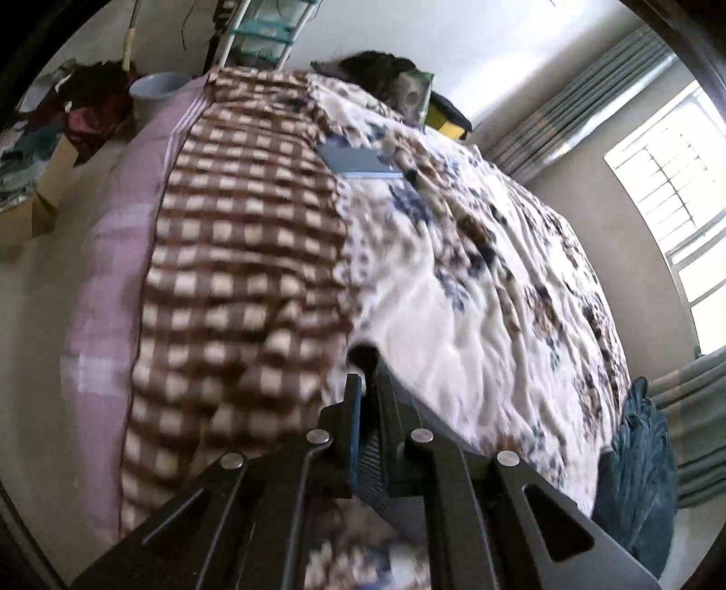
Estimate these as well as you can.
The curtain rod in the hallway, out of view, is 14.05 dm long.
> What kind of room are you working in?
A bedroom
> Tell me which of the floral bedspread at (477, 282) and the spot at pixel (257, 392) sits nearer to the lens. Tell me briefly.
The spot at pixel (257, 392), it seems.
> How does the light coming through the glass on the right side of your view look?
Bright and washed out
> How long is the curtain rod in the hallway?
The curtain rod in the hallway is 14.05 dm long.
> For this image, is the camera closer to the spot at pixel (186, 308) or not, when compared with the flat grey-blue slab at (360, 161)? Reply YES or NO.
YES
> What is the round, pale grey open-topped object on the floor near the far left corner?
It is a bucket.
